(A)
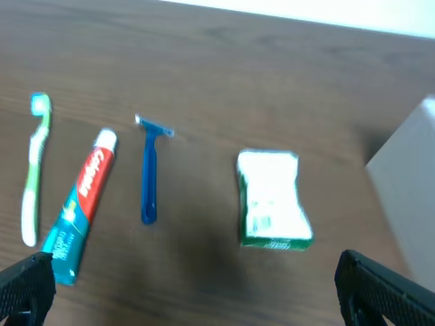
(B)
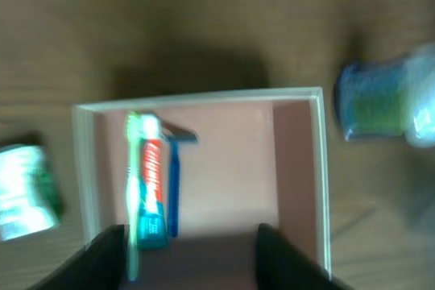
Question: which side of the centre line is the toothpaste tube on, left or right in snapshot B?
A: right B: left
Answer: B

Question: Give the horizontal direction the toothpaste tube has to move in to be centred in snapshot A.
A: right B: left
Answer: A

